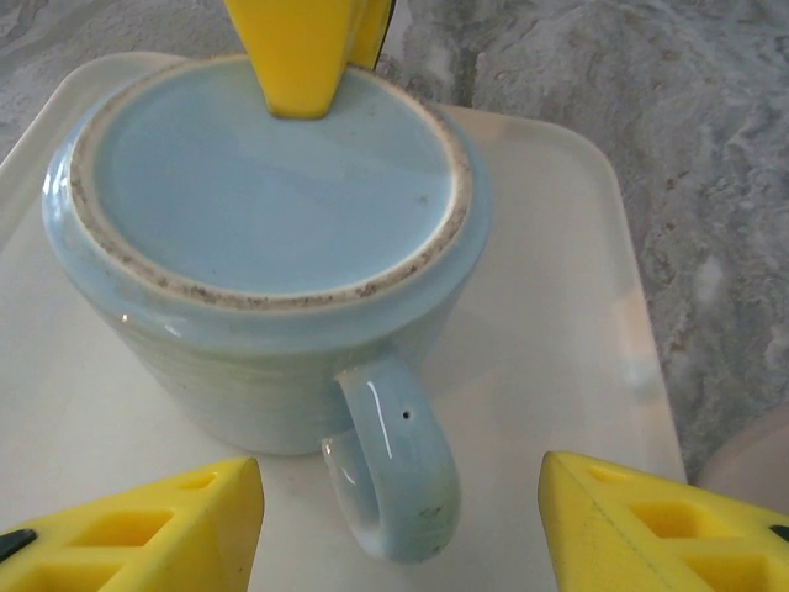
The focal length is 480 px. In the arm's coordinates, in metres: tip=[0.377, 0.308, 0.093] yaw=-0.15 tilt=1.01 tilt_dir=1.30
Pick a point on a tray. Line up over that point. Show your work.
Tray: at (544, 364)
Where the gripper would land: (401, 478)
Error right in the picture ≈ 0.073 m
Error up in the picture ≈ 0.060 m
Picture right, in the arm's axes = (cos(yaw), sin(yaw)) = (cos(-0.15), sin(-0.15)) = (0.989, -0.149)
Picture up, in the arm's axes = (-sin(yaw), cos(yaw)) = (0.149, 0.989)
Move = error right × picture right + error up × picture up = 0.073 × (0.989, -0.149) + 0.060 × (0.149, 0.989) = (0.081, 0.048) m
Target = tip + move = (0.377, 0.308) + (0.081, 0.048) = (0.458, 0.356) m
Distance to move = √(0.081² + 0.048²) = 0.094 m
Lined up already (within 0.02 m)? 0.094 ≥ 0.02, so no
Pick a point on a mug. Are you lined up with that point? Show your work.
Mug: at (280, 264)
Where the gripper would land: (401, 478)
Error right in the picture ≈ -0.028 m
Error up in the picture ≈ 0.038 m
Picture right, in the arm's axes = (cos(yaw), sin(yaw)) = (cos(-0.15), sin(-0.15)) = (0.989, -0.149)
Picture up, in the arm's axes = (-sin(yaw), cos(yaw)) = (0.149, 0.989)
Move = error right × picture right + error up × picture up = -0.028 × (0.989, -0.149) + 0.038 × (0.149, 0.989) = (-0.022, 0.042) m
Target = tip + move = (0.377, 0.308) + (-0.022, 0.042) = (0.355, 0.350) m
Distance to move = √((-0.022)² + 0.042²) = 0.047 m
Lined up (within 0.02 m)? 0.047 ≥ 0.02, so no
